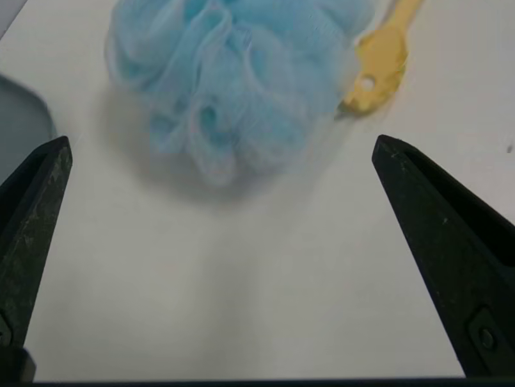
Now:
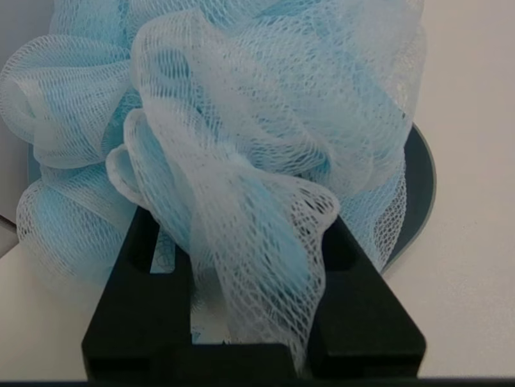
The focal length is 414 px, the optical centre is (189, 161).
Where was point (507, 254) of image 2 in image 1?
[121, 151]
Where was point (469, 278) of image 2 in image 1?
[104, 170]
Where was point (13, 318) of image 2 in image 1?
out of view
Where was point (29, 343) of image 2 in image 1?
out of view
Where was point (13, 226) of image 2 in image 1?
out of view
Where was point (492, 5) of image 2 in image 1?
out of view
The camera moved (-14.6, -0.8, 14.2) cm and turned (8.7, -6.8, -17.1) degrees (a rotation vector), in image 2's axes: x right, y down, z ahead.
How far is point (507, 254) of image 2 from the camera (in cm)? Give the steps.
In image 1: (121, 151)
Lens distortion: small
Corrected for the turn = (121, 151) rotated by (-8.7, 6.8, 17.1) degrees = (166, 201)
Parallax in x = 166 - 507 = -341 px
Pixels from centre = 166 - 189 = -23 px
Depth = (focal length * move right - pixels from centre * move ahead) / parallax = (414 * (-14.6) - (-23) * 14.2) / (-341) = (-6044.4 - (-326.6)) / (-341) = -5717.8 / (-341) = 16.8 cm
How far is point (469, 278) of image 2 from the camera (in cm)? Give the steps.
In image 1: (104, 170)
Lens distortion: small
Corrected for the turn = (104, 170) rotated by (-8.7, 6.8, 17.1) degrees = (145, 214)
Parallax in x = 145 - 469 = -324 px
Pixels from centre = 145 - 189 = -44 px
Depth = (focal length * move right - pixels from centre * move ahead) / parallax = (414 * (-14.6) - (-44) * 14.2) / (-324) = (-6044.4 - (-624.8)) / (-324) = -5419.6 / (-324) = 16.7 cm
